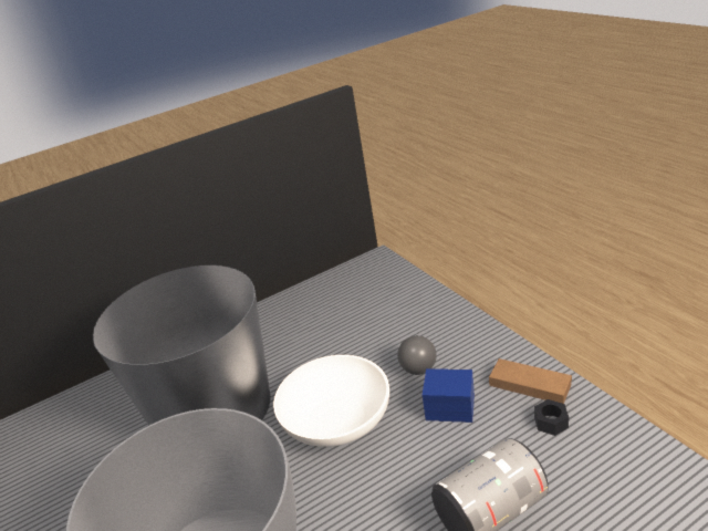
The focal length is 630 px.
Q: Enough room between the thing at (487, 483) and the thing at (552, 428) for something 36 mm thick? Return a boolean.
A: True
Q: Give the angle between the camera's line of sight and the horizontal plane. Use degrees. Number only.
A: 32
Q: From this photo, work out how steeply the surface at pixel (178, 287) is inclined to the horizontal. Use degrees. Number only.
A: 84
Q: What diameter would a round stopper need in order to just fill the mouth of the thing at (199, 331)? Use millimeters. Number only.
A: 213
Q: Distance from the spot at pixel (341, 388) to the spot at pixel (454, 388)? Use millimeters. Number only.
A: 175
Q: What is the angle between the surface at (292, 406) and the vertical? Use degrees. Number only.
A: 49
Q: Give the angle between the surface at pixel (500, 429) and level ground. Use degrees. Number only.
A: 0
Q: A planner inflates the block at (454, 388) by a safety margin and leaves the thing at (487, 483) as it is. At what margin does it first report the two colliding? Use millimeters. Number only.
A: 82
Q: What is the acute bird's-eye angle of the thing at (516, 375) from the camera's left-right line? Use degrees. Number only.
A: 30
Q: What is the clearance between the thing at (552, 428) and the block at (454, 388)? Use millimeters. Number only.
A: 78
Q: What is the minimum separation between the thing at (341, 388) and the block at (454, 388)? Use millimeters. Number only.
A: 45
